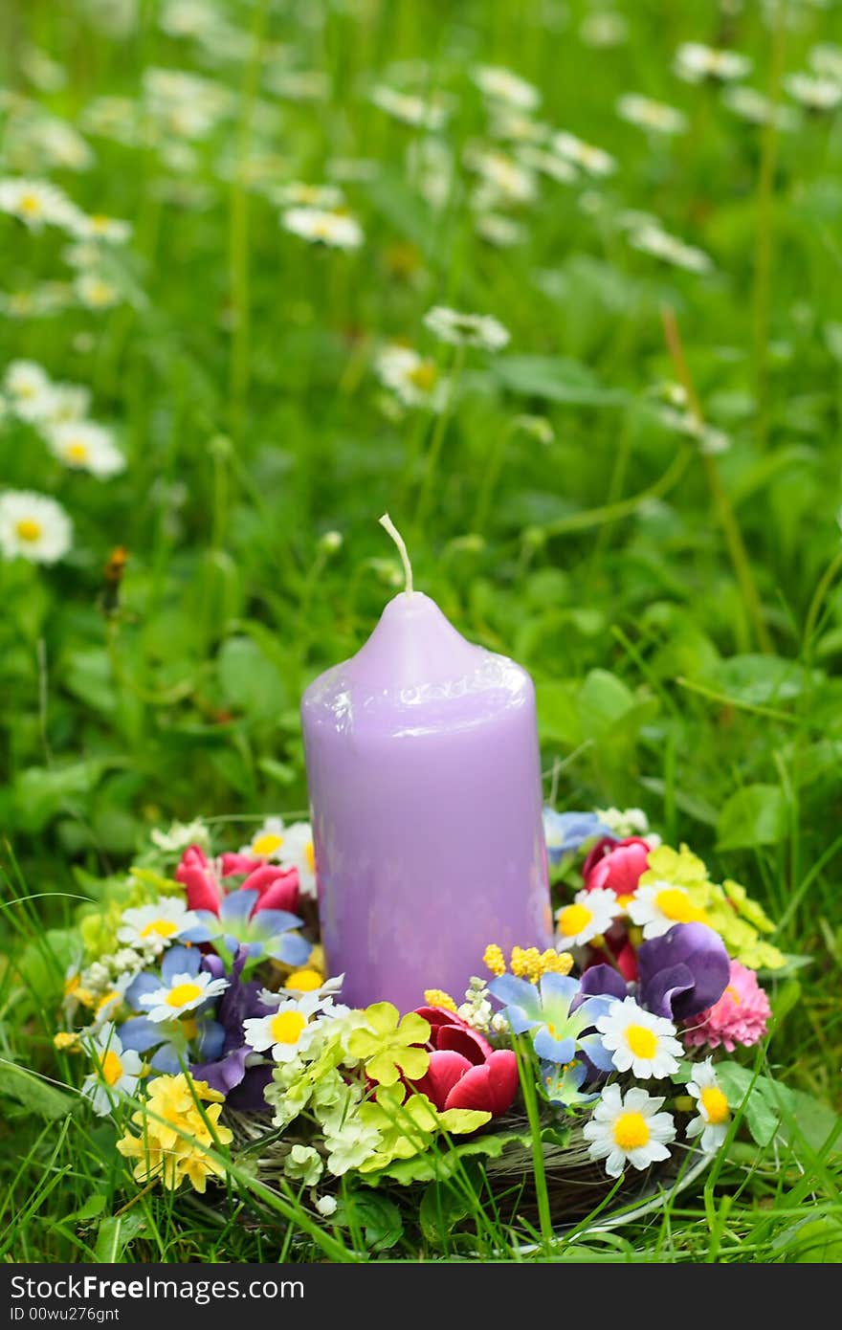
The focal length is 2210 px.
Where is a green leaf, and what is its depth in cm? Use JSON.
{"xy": [555, 381], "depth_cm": 85.7}
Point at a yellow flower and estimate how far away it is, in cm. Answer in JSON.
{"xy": [177, 1133], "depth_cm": 51.9}
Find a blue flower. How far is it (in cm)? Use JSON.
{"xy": [174, 1030], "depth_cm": 55.4}
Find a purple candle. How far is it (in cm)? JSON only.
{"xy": [422, 807], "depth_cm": 53.0}
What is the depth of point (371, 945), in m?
0.54
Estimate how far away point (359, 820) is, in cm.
53.3
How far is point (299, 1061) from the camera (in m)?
0.52
